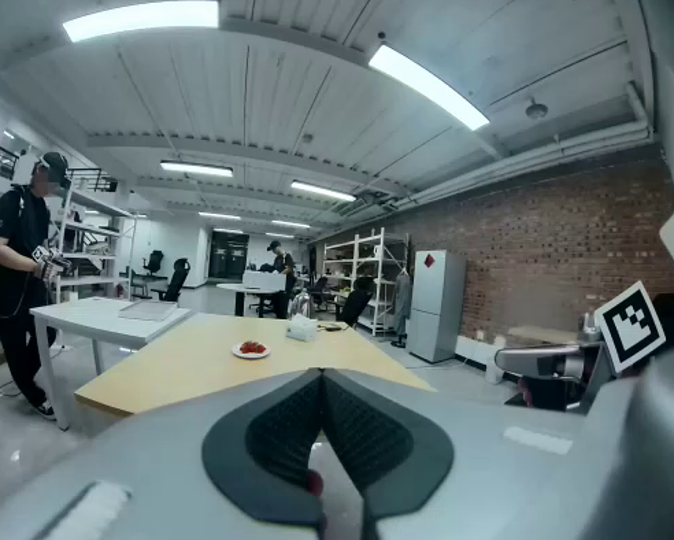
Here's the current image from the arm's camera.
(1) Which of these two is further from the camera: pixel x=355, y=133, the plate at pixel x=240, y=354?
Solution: pixel x=355, y=133
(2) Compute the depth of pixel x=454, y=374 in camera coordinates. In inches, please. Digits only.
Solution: 87.5
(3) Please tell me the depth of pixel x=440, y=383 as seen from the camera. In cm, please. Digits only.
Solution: 201.9
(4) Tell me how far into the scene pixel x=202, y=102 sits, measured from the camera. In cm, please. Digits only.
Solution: 163.0
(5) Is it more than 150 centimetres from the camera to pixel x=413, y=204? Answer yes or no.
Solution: Yes.
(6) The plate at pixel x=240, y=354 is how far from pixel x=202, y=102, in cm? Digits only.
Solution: 264.5
